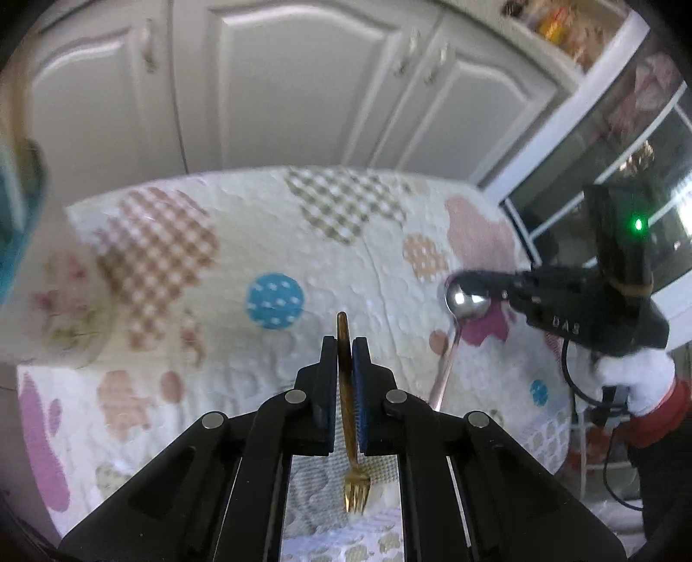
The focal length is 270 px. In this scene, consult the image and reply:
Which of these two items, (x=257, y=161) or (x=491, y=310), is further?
(x=257, y=161)

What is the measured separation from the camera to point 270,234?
0.672ft

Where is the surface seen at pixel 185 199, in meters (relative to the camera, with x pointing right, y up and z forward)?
(-0.136, 0.073, 0.195)

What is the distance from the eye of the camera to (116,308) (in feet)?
0.480

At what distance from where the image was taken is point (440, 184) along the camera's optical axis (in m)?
0.291

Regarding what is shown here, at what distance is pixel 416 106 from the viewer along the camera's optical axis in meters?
0.478

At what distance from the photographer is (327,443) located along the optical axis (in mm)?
65

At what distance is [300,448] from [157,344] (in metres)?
0.142

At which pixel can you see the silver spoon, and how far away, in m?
[468, 301], 0.207 m

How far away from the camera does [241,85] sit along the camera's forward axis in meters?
0.349

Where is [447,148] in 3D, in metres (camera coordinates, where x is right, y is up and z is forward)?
(0.289, 0.369, 0.622)

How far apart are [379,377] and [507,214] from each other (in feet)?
2.960

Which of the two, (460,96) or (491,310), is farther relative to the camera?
(460,96)

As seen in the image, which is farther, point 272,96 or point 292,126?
point 292,126

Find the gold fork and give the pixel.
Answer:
(346, 389)

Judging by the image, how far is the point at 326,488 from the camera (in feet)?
0.455

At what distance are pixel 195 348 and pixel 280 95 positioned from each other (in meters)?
0.457

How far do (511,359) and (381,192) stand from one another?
21.3cm

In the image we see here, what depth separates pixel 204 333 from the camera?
0.162 m
